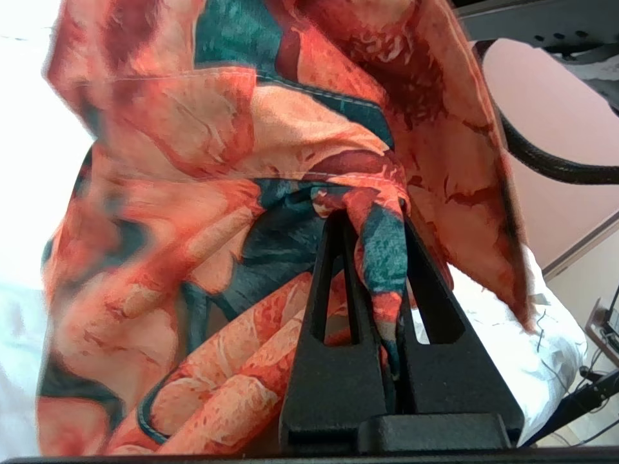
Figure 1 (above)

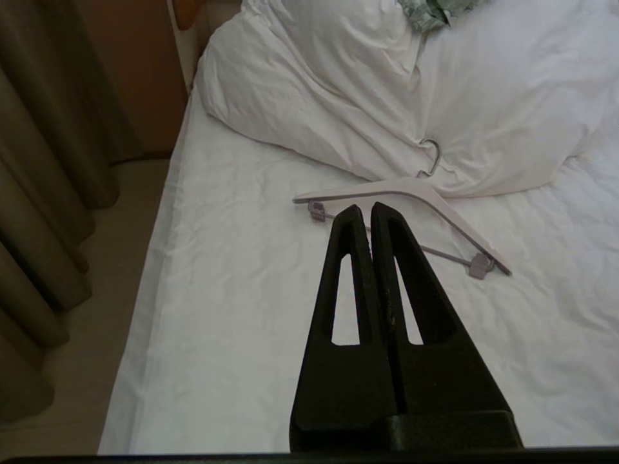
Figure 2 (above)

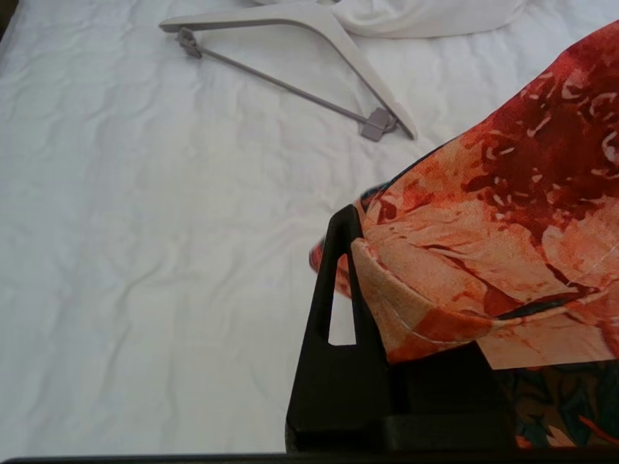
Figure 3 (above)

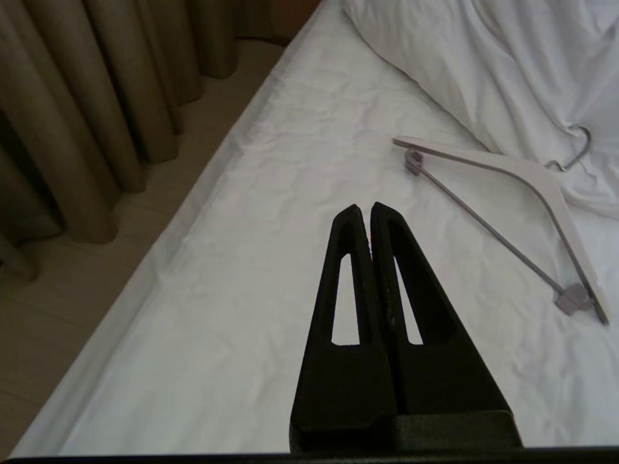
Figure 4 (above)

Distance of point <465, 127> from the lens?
78.0 cm
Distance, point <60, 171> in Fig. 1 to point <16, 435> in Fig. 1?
37.9 cm
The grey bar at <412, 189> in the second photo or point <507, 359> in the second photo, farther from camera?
the grey bar at <412, 189> in the second photo
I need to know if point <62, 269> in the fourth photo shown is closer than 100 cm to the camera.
no
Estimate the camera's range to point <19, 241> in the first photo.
47.9 cm
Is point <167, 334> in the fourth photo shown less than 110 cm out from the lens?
yes
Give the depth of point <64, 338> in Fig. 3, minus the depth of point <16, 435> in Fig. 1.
13.4 cm
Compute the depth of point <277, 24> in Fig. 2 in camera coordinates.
94.5 cm
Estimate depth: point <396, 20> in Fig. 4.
80.1 cm
